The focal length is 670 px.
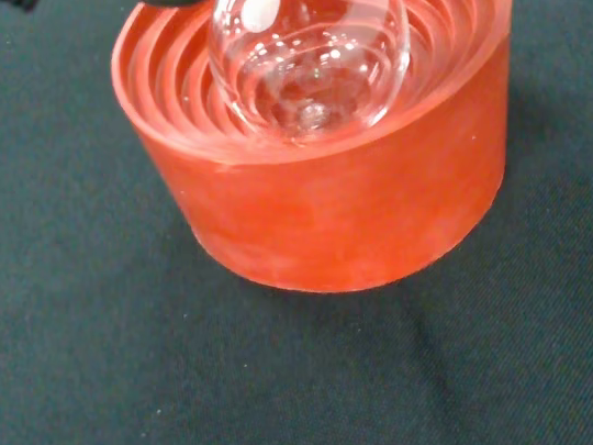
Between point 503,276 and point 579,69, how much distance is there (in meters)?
0.078

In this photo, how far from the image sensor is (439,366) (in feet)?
0.490

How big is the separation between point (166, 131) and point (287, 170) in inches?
1.37

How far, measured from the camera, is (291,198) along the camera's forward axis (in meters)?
0.140

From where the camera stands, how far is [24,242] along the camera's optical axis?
0.667 ft

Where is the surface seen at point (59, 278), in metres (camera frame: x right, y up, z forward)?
(-0.066, -0.016, 0.191)

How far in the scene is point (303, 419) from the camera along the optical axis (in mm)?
149

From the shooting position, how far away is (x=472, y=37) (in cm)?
14.8

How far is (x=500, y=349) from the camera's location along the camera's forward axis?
0.149 metres

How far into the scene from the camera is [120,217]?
0.202 m

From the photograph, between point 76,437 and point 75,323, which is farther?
point 75,323

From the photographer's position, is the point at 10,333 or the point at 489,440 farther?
the point at 10,333

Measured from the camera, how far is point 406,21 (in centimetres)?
16.2

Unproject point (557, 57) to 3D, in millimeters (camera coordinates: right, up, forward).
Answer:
(79, 50, 203)

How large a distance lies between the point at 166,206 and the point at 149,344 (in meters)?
0.047

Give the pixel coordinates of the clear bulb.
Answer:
(309,55)

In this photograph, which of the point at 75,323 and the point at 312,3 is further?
the point at 75,323
